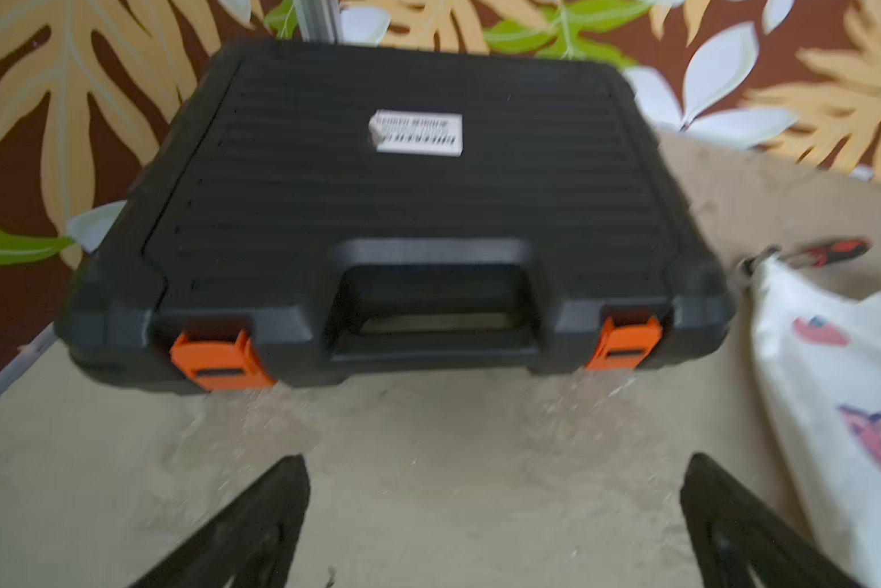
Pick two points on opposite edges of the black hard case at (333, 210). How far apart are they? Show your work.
Real size: about 35.0 cm
Opposite edges: (108, 222), (683, 192)
Size in the image = sqrt((683 - 108)^2 + (222 - 192)^2) = 576 px
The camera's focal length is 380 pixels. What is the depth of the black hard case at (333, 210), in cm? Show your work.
Depth = focal length * real size / size in the image = 380 * 35.0 / 576 = 23.1 cm
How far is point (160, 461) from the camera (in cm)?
21.3
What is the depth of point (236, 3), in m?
0.376
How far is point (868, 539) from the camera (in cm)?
18.1
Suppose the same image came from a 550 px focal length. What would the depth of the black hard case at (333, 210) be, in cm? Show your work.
Depth = focal length * real size / size in the image = 550 * 35.0 / 576 = 33.4 cm
